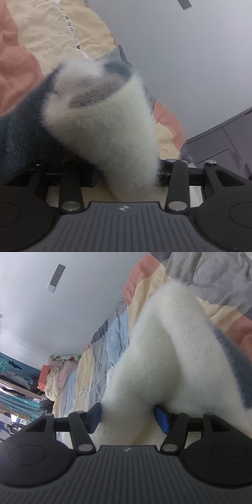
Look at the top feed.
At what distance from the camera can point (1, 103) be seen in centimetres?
17.6

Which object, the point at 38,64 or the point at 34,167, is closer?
the point at 34,167

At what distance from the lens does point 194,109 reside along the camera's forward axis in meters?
1.949

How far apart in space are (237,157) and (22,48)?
69.65 inches

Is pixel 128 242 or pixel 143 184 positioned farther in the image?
pixel 143 184

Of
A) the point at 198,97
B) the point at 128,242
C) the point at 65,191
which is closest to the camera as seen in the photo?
the point at 128,242

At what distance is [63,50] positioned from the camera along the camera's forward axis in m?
0.343

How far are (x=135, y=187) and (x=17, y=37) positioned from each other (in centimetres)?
27.2

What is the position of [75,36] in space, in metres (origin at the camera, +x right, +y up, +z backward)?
(-0.139, 0.240, -0.439)

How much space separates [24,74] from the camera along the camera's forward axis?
21.8 cm

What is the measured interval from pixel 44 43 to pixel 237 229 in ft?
1.186

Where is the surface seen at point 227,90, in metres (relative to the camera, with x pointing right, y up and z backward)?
(1.135, 0.377, -1.784)

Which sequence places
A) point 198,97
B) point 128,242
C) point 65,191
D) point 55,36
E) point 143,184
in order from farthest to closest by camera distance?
point 198,97, point 55,36, point 143,184, point 65,191, point 128,242

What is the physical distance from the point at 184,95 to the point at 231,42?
78.0 cm

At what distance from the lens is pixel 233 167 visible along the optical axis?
139.9 centimetres

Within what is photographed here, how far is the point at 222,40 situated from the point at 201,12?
371mm

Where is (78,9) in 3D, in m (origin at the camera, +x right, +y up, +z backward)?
(-0.156, 0.378, -0.493)

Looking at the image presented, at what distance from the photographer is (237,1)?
49.43 inches

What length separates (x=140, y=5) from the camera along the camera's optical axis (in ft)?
4.717

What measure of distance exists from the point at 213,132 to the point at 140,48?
50.45 inches

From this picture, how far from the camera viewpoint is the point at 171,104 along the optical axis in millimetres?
1948

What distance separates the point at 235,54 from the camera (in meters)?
1.562
